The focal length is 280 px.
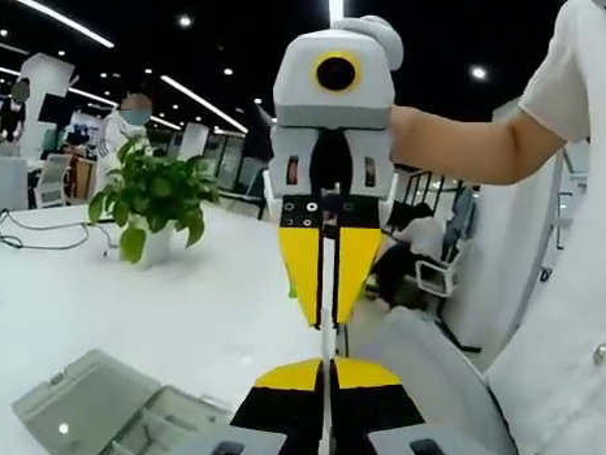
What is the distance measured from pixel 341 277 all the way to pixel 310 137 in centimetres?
10.0

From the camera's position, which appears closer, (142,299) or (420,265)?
(142,299)

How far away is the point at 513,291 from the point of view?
62.05 inches

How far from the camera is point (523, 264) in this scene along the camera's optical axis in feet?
5.05

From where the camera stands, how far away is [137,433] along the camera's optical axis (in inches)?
6.71

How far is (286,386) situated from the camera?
8.2 centimetres

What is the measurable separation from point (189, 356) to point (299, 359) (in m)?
0.19

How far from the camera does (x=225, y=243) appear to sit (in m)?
1.06

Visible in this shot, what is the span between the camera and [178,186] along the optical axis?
0.61 metres

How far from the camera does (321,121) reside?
17.1cm

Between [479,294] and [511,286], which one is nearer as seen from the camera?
[511,286]

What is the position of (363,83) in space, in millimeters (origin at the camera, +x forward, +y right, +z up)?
(146, 35, 87)

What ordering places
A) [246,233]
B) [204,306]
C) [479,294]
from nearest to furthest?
[204,306]
[246,233]
[479,294]

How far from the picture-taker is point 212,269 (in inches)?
29.33

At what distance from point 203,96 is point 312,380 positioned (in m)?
5.66

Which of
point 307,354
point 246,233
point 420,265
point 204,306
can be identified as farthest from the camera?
point 420,265

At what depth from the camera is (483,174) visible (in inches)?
11.51

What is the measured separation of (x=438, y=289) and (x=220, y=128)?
188.56 inches

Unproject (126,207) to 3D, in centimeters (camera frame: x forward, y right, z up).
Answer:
(55.7, -42.2, 5.1)

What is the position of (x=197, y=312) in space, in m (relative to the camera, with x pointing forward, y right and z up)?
(0.495, -0.212, -0.165)

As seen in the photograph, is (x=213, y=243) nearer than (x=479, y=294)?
Yes

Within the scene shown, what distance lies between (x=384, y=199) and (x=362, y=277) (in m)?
0.05

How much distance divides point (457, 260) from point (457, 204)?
2.443 ft
